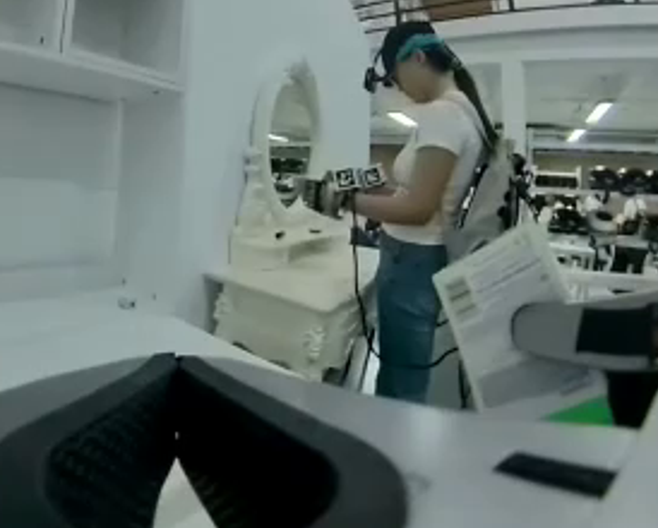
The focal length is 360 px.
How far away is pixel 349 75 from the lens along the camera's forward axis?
2.11 meters

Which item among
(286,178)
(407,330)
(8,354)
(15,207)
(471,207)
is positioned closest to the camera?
(8,354)

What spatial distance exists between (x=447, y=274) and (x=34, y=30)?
0.74 metres

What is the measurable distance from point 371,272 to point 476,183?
57.4 cm

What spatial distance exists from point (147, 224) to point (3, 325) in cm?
39.7

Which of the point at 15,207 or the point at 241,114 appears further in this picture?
the point at 241,114

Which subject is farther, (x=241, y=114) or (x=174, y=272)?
(x=241, y=114)

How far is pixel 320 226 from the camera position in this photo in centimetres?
182.3

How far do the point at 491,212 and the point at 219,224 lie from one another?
84.5 cm

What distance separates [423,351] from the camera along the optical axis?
1213 mm

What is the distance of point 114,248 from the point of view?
0.85m

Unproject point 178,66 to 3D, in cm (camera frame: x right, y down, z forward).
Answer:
(-29.3, -41.9, 64.5)

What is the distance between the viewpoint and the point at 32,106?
1.817 ft

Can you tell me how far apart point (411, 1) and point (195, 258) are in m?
4.63

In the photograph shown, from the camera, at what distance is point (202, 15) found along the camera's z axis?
951 millimetres

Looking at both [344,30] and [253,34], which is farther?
[344,30]

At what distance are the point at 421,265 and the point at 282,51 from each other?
104.2cm

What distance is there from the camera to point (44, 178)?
630 mm

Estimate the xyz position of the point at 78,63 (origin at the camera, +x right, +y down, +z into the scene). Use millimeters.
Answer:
(-398, -332, 438)

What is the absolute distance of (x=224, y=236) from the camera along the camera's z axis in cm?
129.2

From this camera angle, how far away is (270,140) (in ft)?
4.65

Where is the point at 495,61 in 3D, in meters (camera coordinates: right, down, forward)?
(1.916, -1.987, 3.660)

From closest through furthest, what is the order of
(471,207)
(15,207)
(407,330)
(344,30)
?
(15,207), (471,207), (407,330), (344,30)
